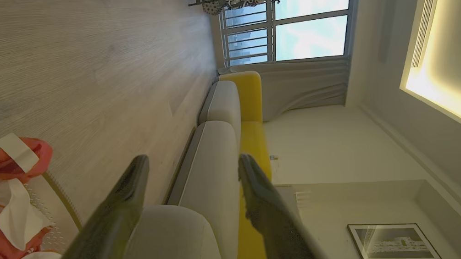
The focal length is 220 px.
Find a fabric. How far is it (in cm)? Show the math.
Location: (303, 83)
Edges: (283, 61), (288, 109)
Size in pixels = sqrt((288 - 283)**2 + (109 - 61)**2) = 48 px
True size ~ 77.5 cm
Depth = focal length * true size / size in pixels = 220 * 77.5 / 48 = 355.2 cm
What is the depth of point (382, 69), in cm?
319.1
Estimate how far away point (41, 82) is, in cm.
54.3
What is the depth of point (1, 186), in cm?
32.7
